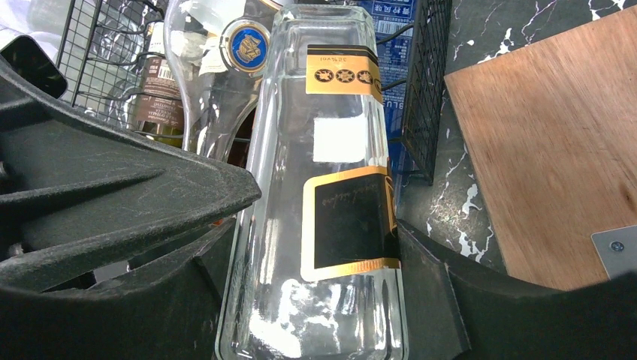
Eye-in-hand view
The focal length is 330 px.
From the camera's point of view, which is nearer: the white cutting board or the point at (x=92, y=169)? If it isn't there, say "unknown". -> unknown
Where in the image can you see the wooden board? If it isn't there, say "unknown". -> (x=548, y=142)
